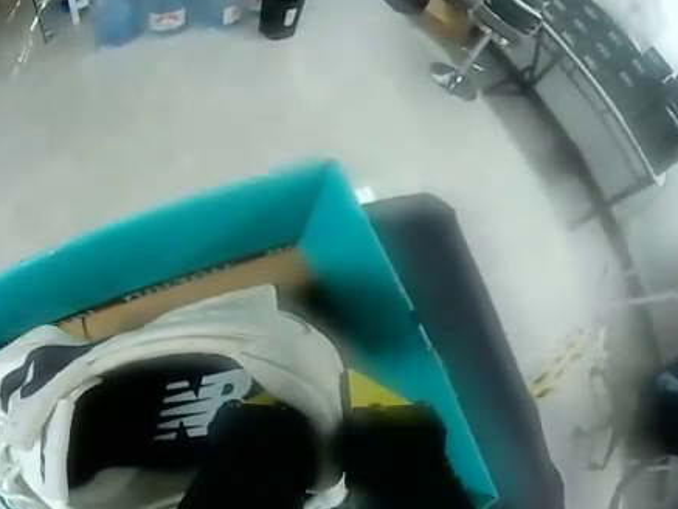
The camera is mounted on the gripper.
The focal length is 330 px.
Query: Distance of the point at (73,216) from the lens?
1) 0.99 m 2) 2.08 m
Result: 1
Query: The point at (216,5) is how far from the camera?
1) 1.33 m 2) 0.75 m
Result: 1
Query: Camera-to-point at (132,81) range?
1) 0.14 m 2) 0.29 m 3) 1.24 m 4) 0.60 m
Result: 3
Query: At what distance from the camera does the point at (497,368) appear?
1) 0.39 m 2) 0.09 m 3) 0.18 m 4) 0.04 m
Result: 1
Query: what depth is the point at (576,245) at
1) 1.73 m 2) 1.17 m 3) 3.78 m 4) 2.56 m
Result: 1
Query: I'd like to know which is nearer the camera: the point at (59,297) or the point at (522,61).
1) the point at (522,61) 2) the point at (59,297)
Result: 2
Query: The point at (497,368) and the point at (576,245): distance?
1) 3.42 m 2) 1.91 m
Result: 2
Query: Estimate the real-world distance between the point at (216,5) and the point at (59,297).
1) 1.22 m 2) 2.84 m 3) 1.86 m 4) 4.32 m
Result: 3
